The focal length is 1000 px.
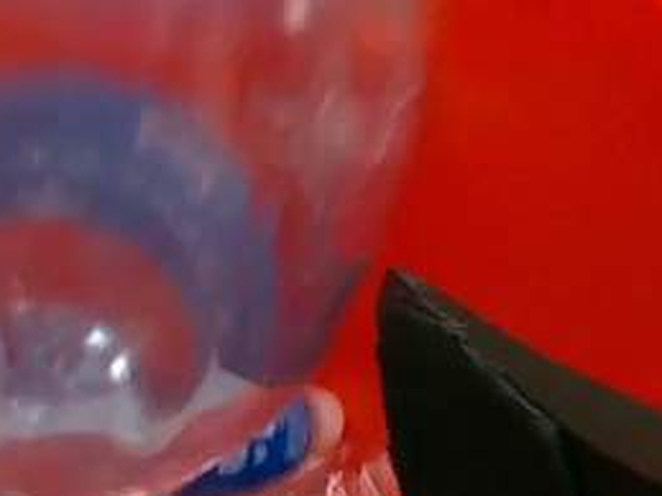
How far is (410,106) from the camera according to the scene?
433 mm

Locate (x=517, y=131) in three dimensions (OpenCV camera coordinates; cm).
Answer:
(6.8, -4.4, 39.1)

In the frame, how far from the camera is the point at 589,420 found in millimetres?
95

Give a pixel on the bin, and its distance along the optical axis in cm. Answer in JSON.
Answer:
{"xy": [653, 62], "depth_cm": 34.3}

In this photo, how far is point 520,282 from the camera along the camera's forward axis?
0.410m

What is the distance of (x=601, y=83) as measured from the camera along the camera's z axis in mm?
359

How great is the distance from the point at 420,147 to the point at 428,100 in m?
0.021

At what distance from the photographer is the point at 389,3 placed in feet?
1.387

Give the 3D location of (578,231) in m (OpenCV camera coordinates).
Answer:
(0.087, -0.007, 0.382)

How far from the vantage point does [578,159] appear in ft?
1.227

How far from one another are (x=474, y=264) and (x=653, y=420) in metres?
0.329

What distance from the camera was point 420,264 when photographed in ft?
1.483

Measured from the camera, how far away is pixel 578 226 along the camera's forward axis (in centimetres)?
38.1
